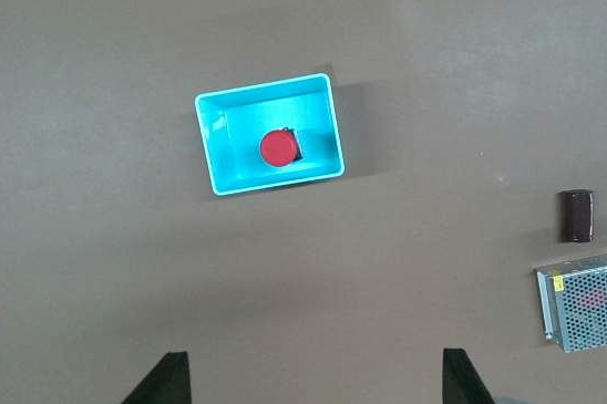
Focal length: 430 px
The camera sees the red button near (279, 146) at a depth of 0.446m.
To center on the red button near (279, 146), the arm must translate left.
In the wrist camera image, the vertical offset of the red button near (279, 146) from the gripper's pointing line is 0.091m up.
